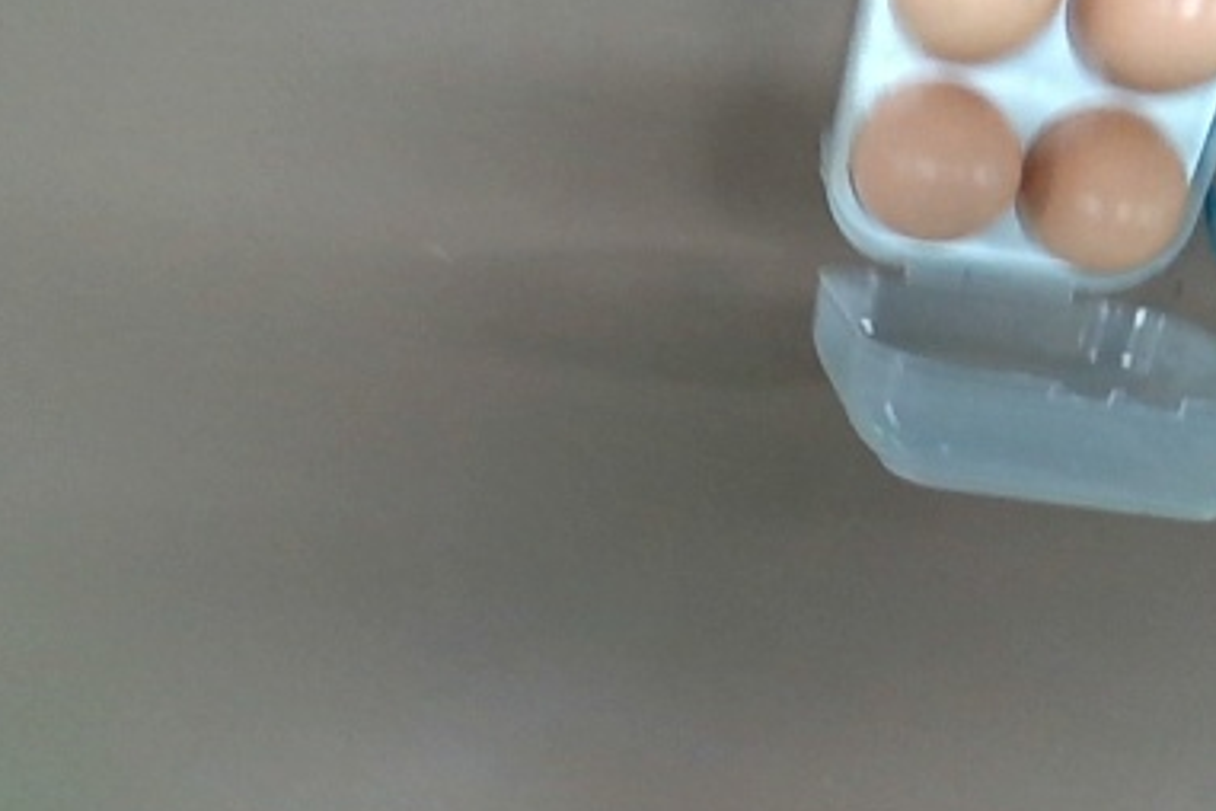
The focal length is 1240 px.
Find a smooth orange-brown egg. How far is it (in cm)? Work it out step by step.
Location: (1105, 180)
Opposite edges: (1022, 191), (1185, 191)
Size in pixels = 1185 − 1022 = 163 px
True size ≈ 4.2 cm
Distance = focal length × true size / size in pixels = 1240 × 4.2 / 163 = 32.0 cm
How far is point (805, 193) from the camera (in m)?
0.37
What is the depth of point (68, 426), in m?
0.41
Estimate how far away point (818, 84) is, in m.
0.35
